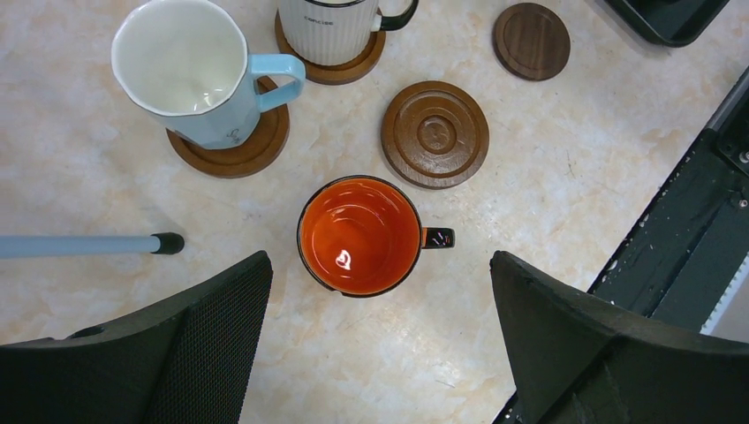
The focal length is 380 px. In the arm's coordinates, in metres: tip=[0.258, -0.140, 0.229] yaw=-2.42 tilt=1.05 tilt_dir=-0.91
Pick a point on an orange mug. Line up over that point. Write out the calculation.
Orange mug: at (362, 236)
Where the gripper would land: (356, 271)
Error right in the picture ≈ 0.006 m
Error up in the picture ≈ 0.032 m
Picture right, in the arm's axes = (cos(yaw), sin(yaw)) = (cos(-2.42), sin(-2.42)) = (-0.751, -0.661)
Picture up, in the arm's axes = (-sin(yaw), cos(yaw)) = (0.661, -0.751)
Move = error right × picture right + error up × picture up = 0.006 × (-0.751, -0.661) + 0.032 × (0.661, -0.751) = (0.017, -0.028) m
Target = tip + move = (0.258, -0.140) + (0.017, -0.028) = (0.275, -0.168) m
Distance to move = √(0.017² + (-0.028)²) = 0.033 m
Lined up before moving (within 0.02 m)? 0.033 ≥ 0.02, so no
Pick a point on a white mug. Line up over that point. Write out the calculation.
White mug: at (185, 68)
Where the gripper would land: (356, 271)
Error right in the picture ≈ -0.142 m
Error up in the picture ≈ 0.160 m
Picture right, in the arm's axes = (cos(yaw), sin(yaw)) = (cos(-2.42), sin(-2.42)) = (-0.751, -0.661)
Picture up, in the arm's axes = (-sin(yaw), cos(yaw)) = (0.661, -0.751)
Move = error right × picture right + error up × picture up = -0.142 × (-0.751, -0.661) + 0.160 × (0.661, -0.751) = (0.212, -0.026) m
Target = tip + move = (0.258, -0.140) + (0.212, -0.026) = (0.470, -0.166) m
Distance to move = √(0.212² + (-0.026)²) = 0.214 m
Lined up before moving (within 0.02 m)? 0.214 ≥ 0.02, so no
